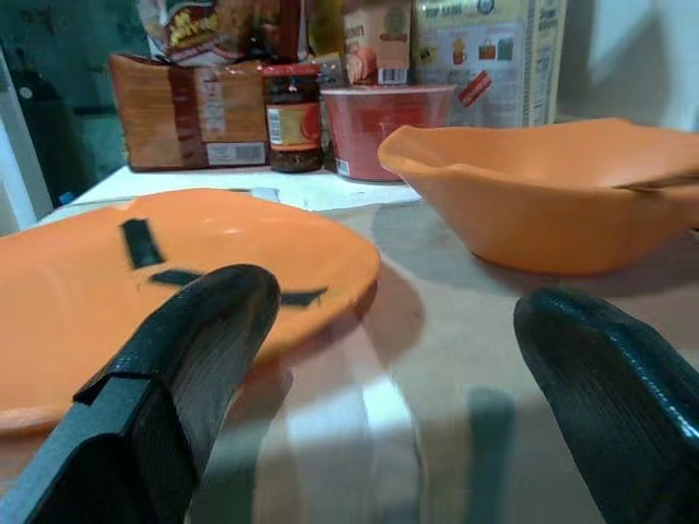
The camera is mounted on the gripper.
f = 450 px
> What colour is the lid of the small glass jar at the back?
Red
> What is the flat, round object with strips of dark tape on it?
It is an orange plate.
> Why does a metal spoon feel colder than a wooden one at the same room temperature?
Metal conducts heat away from your hand faster than wood does.
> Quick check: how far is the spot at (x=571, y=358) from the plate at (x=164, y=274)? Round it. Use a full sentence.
Taking depth into account, the spot at (x=571, y=358) and the plate at (x=164, y=274) are 20 centimetres apart.
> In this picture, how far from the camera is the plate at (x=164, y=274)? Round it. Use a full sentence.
The picture puts the plate at (x=164, y=274) at a depth of 23 centimetres.
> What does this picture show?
Two dark gripper fingers reach over a table holding an orange plate and an orange bowl, with packaged food and a jar in the background.
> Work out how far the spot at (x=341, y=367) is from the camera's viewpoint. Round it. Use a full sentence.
The z-distance from the camera to the spot at (x=341, y=367) is 16 centimetres.
